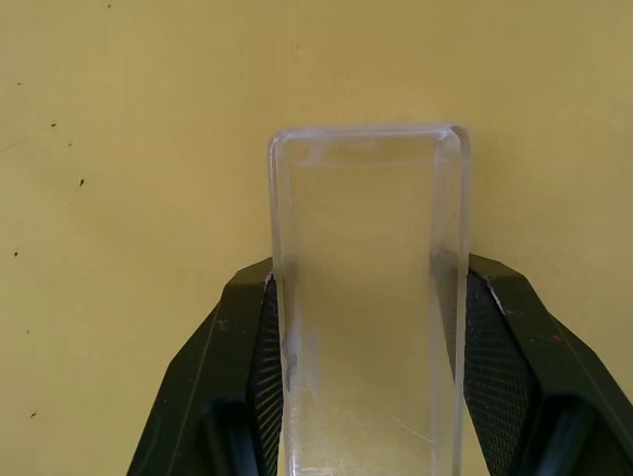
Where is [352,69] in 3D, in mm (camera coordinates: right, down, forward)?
(8, -37, 93)

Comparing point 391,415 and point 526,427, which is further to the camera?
point 391,415

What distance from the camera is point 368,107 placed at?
94 millimetres

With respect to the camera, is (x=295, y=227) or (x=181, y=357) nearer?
(x=181, y=357)

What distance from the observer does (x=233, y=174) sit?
0.100m

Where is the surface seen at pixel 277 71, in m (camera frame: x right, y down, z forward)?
(-0.009, -0.037, 0.094)

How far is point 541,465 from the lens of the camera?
0.061 m

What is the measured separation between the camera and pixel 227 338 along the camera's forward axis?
0.068m

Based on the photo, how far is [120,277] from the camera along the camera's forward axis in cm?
10.9

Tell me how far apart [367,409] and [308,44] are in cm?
8.6

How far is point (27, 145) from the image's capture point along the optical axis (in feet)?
0.339

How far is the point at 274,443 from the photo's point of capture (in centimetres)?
7.5

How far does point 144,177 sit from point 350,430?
3.10 inches

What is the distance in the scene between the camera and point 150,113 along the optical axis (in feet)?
0.325

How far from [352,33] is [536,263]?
6.8 centimetres

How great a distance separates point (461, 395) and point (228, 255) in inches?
2.49

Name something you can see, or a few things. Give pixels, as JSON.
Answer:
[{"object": "clear cover", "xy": [369, 297]}]
